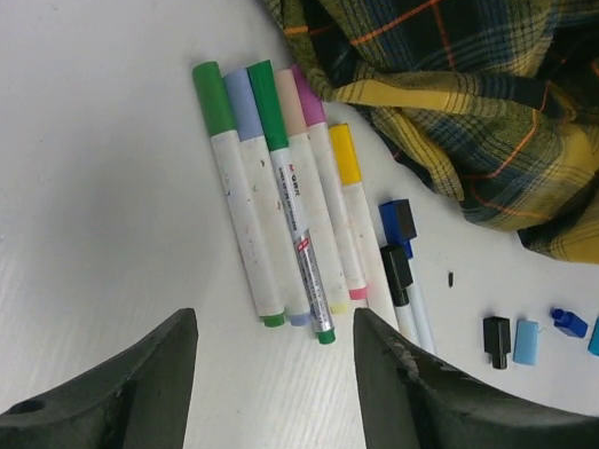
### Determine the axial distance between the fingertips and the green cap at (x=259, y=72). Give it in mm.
112

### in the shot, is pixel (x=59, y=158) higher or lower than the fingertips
higher

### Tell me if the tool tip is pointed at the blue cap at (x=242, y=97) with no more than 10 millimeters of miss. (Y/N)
N

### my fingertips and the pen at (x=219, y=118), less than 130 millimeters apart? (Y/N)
Y

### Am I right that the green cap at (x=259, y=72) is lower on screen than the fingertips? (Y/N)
N

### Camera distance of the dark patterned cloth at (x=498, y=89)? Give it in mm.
194

